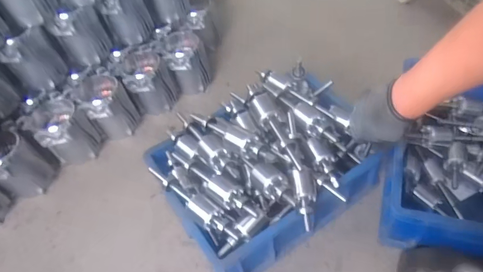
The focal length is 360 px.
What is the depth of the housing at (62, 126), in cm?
86.7
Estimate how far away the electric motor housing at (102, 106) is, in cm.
89.6
